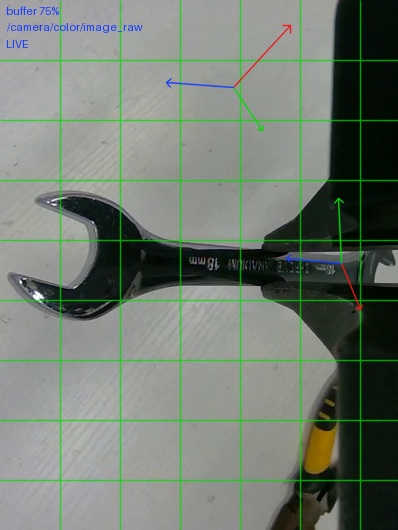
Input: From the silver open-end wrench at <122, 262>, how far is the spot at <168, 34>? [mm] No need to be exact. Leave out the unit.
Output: 169
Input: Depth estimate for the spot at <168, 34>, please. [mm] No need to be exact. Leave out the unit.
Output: 216
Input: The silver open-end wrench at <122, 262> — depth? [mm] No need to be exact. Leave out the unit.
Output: 107
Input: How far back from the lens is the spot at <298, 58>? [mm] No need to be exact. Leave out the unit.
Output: 246
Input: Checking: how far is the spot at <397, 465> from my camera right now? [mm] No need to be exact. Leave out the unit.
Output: 31
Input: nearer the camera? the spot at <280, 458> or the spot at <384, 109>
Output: spot at <384, 109>
